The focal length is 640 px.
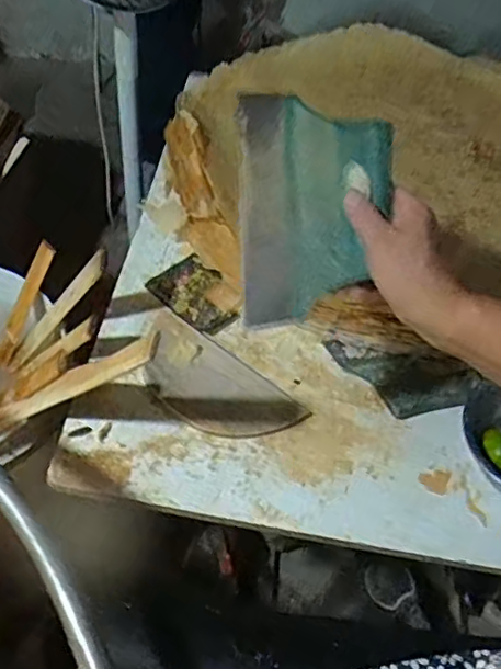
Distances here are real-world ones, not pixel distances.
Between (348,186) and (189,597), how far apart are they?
2.555ft

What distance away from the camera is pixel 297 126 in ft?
1.750

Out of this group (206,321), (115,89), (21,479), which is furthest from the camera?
(115,89)

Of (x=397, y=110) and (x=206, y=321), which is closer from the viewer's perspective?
(x=206, y=321)

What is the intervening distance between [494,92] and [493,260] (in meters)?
0.358

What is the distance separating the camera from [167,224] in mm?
866

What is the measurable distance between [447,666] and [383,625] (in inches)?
26.32

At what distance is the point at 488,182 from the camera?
3.052 feet

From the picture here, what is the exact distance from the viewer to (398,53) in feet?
3.356

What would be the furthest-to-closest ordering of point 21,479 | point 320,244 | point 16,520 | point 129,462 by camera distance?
point 21,479 → point 129,462 → point 320,244 → point 16,520

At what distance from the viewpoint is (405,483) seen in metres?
0.676

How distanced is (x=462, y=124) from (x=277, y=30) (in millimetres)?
1373

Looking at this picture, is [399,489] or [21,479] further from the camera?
[21,479]

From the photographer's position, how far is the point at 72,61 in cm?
237.0

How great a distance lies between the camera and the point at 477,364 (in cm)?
47.1

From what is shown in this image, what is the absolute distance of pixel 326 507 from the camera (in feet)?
2.139

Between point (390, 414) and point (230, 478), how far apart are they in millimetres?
204

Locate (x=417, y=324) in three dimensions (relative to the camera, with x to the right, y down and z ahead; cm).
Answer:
(12.4, -0.8, 47.9)

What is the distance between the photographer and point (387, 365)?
0.769 meters

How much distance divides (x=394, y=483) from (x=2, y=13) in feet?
7.464

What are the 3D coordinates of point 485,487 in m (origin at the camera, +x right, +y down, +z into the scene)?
(0.245, 0.160, 0.670)

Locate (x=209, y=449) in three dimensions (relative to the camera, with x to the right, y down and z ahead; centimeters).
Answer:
(-4.3, 12.1, 67.0)

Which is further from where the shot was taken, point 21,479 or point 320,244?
point 21,479
